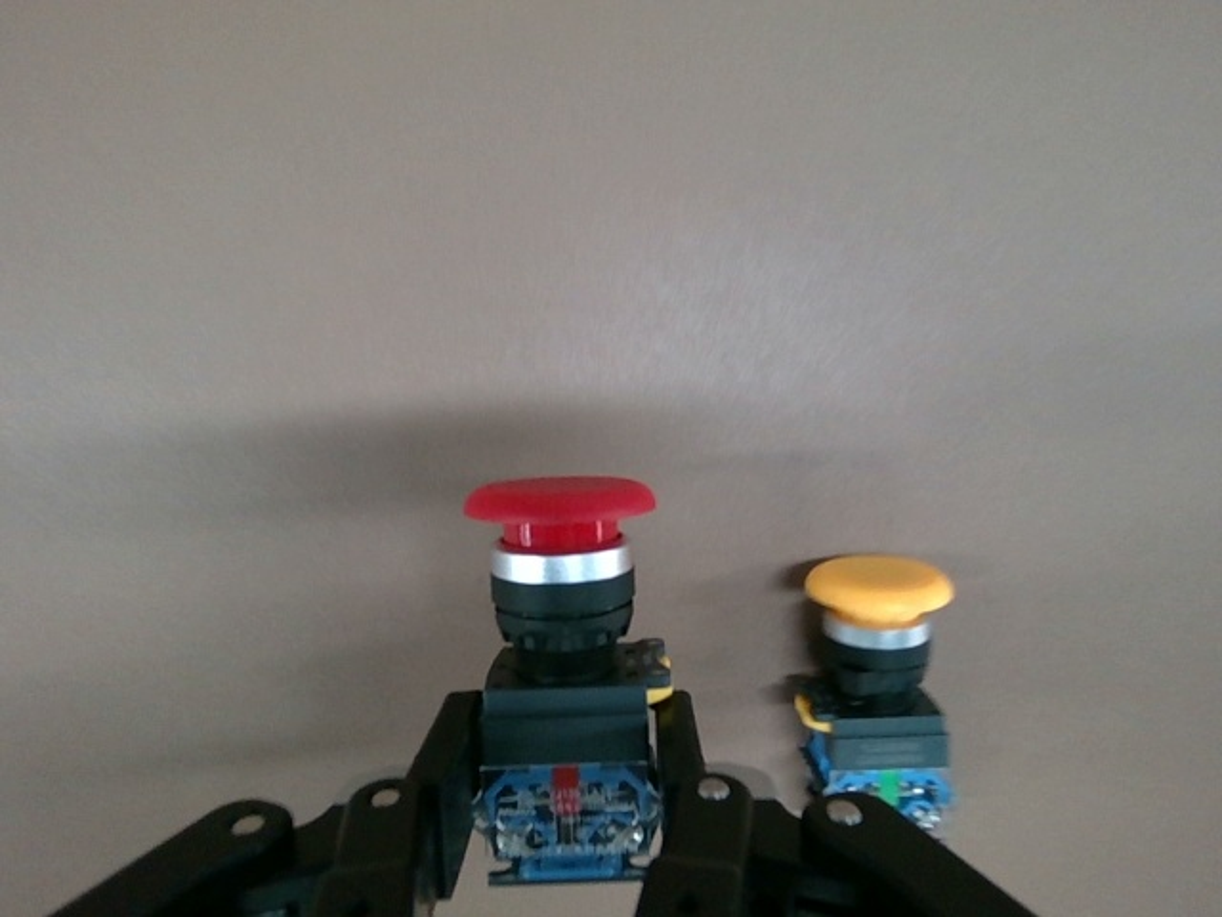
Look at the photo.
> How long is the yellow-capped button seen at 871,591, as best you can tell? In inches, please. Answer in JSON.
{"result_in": 1.5}
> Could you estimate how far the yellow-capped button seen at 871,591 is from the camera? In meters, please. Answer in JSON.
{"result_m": 0.194}
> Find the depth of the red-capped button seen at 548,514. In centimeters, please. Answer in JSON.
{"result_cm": 14.0}
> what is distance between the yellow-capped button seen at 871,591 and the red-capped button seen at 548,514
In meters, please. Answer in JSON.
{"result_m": 0.100}
